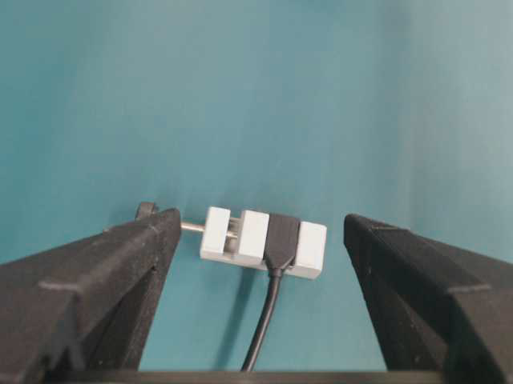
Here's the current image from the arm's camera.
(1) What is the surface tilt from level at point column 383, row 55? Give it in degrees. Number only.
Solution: 0
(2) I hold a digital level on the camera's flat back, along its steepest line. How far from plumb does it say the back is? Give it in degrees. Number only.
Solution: 66
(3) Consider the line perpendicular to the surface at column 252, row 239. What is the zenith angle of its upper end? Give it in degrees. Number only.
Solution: 2
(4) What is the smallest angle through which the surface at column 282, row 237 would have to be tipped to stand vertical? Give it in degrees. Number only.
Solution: 85
